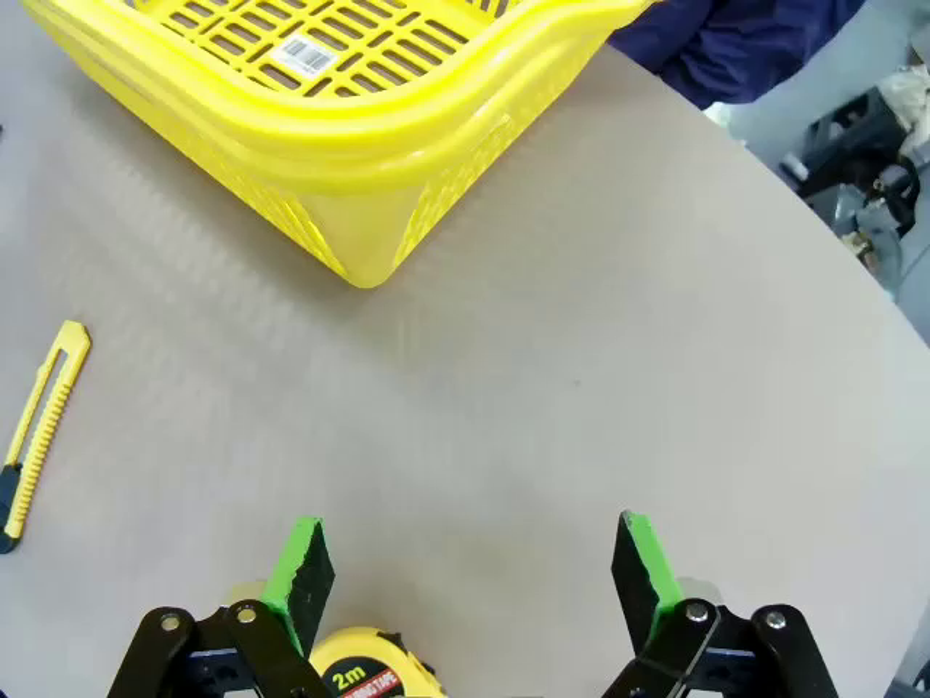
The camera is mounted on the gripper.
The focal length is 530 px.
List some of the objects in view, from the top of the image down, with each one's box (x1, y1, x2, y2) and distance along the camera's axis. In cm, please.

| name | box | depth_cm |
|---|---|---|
| yellow plastic basket | [25, 0, 651, 288] | 6.8 |
| yellow utility knife | [0, 321, 90, 554] | 21.3 |
| yellow tape measure | [310, 627, 446, 698] | 20.8 |

